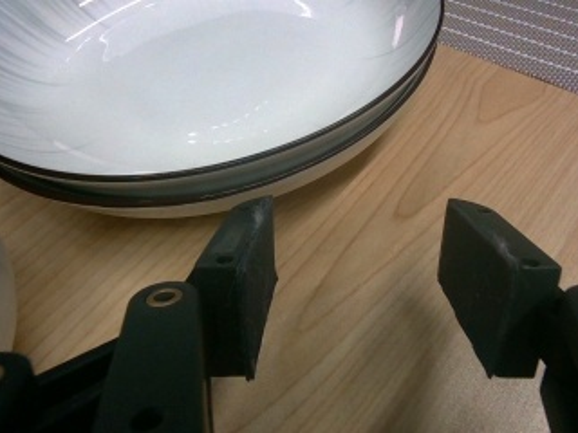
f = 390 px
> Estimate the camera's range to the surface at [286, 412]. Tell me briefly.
The surface at [286, 412] sits about 0.101 m away.
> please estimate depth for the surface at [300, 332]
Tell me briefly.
The surface at [300, 332] sits about 0.113 m away.
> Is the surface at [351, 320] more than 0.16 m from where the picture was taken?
no
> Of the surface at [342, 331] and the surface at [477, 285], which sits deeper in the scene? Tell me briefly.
My answer is the surface at [342, 331].
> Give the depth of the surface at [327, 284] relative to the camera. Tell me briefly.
About 0.120 m from the camera.
